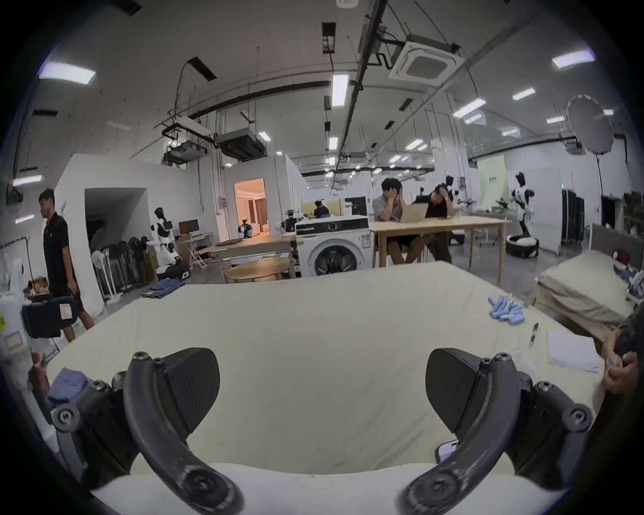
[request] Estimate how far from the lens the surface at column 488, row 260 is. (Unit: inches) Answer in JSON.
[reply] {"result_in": 96.8}
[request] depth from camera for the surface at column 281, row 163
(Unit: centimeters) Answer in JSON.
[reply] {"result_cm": 589.9}
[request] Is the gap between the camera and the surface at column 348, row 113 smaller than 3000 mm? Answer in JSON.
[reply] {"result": false}
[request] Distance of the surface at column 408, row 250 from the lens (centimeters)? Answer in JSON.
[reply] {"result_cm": 208.5}
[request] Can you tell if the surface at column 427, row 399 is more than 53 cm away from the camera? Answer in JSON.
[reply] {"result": false}
